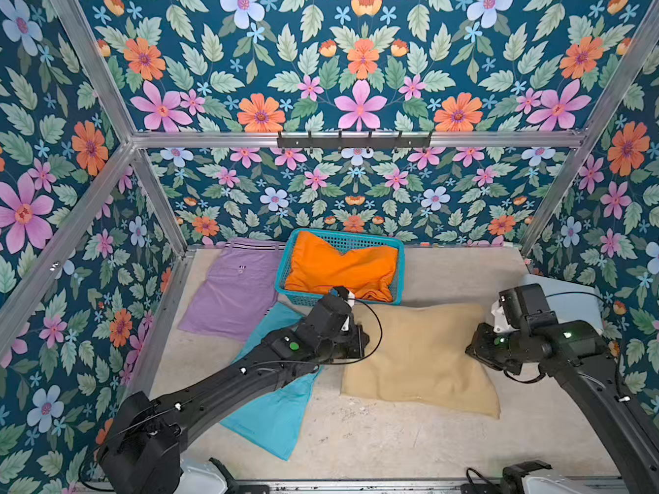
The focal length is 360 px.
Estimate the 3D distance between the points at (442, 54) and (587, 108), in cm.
40.6
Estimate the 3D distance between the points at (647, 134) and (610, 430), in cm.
70.0
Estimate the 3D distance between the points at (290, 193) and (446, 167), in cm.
47.0
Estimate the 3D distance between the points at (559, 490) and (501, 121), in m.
0.829
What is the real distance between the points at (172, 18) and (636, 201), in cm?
109.3
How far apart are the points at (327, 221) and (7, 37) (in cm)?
81.7
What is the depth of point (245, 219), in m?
1.185
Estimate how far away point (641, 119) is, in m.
0.800
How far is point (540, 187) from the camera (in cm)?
109.0
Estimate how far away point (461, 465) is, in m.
0.804
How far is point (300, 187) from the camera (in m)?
1.093
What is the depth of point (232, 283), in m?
1.112
